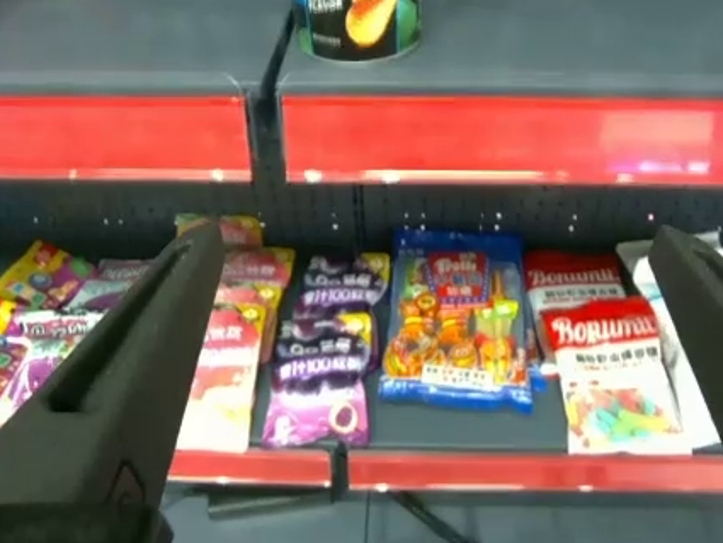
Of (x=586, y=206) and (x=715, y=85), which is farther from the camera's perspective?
(x=586, y=206)

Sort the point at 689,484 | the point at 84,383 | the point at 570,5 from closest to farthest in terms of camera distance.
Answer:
the point at 84,383
the point at 570,5
the point at 689,484

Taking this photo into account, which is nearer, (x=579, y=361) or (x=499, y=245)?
(x=579, y=361)

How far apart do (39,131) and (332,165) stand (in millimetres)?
146

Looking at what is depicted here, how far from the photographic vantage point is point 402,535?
2.800 ft

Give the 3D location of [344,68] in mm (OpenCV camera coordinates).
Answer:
(-8, -96, 267)

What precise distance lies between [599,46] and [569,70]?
0.03 meters

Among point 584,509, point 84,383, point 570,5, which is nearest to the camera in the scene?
point 84,383

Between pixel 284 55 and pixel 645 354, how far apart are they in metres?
0.47

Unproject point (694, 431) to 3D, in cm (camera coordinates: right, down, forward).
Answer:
(33.8, 16.2, 54.4)

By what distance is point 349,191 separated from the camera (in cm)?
67.8

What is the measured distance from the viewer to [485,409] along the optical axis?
57.2 cm

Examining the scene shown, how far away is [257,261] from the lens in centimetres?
71.3

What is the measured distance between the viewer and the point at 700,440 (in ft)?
1.77

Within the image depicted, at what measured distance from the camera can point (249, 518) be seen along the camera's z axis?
34.74 inches

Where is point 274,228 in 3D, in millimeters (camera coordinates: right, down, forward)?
(-110, -54, 730)

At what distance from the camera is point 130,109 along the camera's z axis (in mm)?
274

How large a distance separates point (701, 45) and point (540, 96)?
3.83 inches

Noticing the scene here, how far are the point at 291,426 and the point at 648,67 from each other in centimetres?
44.9

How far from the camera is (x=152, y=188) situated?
2.300 ft

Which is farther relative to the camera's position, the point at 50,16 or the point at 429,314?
the point at 429,314

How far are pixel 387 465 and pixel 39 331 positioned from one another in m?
0.41

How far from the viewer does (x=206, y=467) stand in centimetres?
57.8
